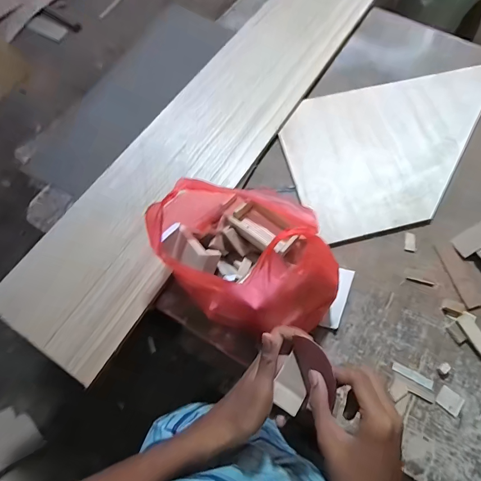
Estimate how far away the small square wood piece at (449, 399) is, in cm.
63.4
